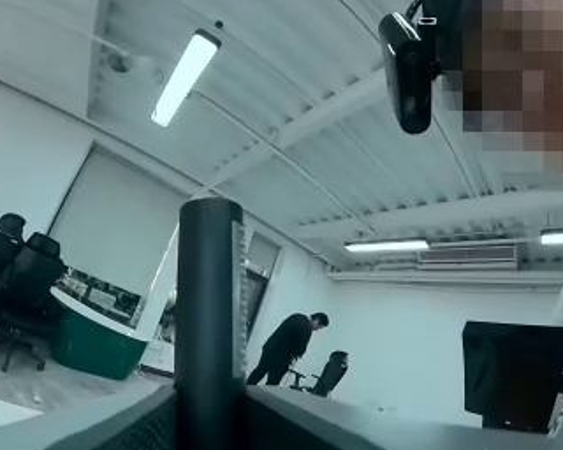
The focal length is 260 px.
Question: Is the spot at (97, 174) nearer than 1.3 metres to the camera or not?
Answer: No.

Question: Estimate depth: the spot at (328, 204). Use a full sentence.
Answer: The scene depth at the spot at (328, 204) is 3.60 metres.

Question: Estimate, in the real 3D scene, the distance from the spot at (97, 174) to the spot at (81, 243). Use a full sentence.
Answer: Measured point to point, the spot at (97, 174) and the spot at (81, 243) are 0.91 metres apart.

